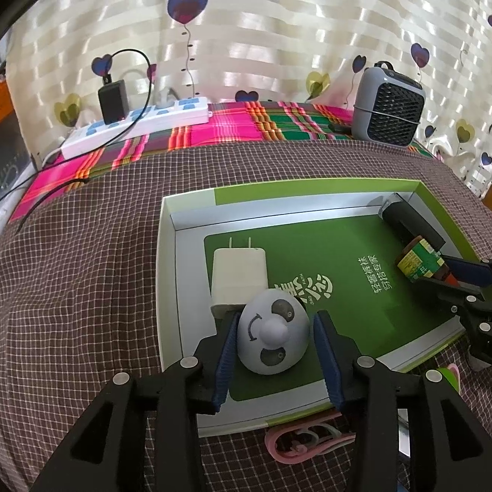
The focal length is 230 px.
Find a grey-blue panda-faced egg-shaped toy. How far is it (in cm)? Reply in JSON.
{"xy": [274, 330], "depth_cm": 10.1}
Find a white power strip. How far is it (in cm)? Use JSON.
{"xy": [188, 111], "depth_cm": 27.4}
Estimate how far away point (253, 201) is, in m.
0.17
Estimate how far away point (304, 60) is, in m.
0.32
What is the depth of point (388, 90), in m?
0.23
